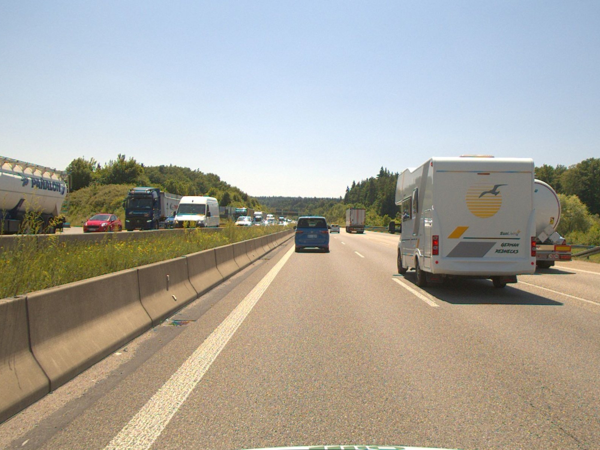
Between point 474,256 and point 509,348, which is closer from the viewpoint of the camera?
point 509,348

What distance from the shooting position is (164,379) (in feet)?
19.1

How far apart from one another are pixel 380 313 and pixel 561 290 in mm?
6112

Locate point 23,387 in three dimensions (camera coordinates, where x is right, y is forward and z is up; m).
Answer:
(-2.26, 5.06, -1.26)

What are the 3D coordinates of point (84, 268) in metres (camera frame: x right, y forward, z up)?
(-2.96, 8.47, -0.57)

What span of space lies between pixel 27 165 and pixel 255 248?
502 inches

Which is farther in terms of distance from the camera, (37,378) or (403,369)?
(403,369)

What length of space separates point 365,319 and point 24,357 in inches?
213

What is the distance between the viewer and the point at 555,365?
21.4 ft

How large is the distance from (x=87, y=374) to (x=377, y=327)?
14.0 ft

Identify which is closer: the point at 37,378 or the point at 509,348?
the point at 37,378

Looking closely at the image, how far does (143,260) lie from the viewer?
397 inches

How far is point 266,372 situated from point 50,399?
79.5 inches

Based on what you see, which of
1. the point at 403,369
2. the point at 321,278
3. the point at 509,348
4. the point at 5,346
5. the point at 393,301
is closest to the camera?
the point at 5,346

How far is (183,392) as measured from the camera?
214 inches

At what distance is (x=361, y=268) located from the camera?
66.6ft

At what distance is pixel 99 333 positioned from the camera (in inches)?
276

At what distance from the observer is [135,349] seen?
751 cm

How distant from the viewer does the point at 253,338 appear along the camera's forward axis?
7.93m

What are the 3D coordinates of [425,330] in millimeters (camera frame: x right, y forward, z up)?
(1811, 8657, -1451)

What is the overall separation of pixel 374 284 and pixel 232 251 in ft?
18.4

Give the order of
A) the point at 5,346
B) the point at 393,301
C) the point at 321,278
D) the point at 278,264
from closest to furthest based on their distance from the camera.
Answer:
the point at 5,346
the point at 393,301
the point at 321,278
the point at 278,264

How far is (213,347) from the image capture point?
7380 millimetres
